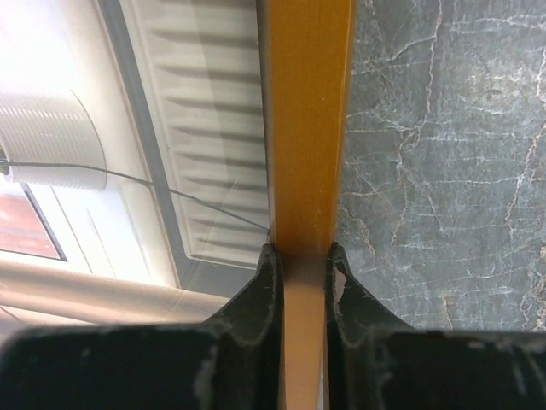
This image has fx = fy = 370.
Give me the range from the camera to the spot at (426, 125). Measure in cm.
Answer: 11.2
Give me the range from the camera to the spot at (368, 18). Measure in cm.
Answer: 9.9
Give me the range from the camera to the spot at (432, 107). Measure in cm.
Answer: 10.8
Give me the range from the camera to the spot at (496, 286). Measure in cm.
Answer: 14.3
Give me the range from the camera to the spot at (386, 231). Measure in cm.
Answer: 14.1
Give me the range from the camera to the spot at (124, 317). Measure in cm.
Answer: 22.0
